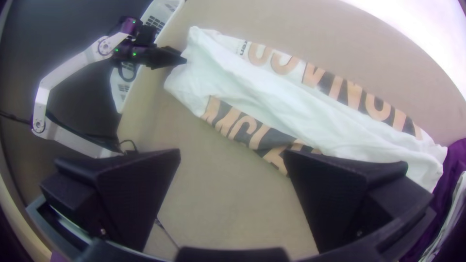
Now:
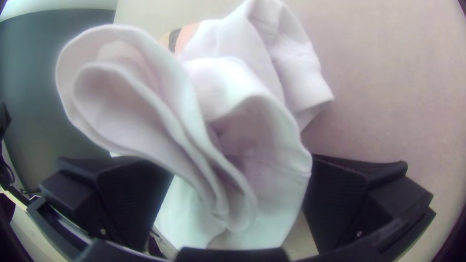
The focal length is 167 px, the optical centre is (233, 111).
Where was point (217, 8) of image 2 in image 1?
[354, 75]
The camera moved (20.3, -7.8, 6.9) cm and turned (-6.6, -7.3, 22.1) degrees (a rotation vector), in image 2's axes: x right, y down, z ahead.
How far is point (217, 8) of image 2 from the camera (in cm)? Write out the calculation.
Match in image 1: (354, 75)
Lens distortion: too large to triangulate
Estimated depth ≈ 11.9 cm
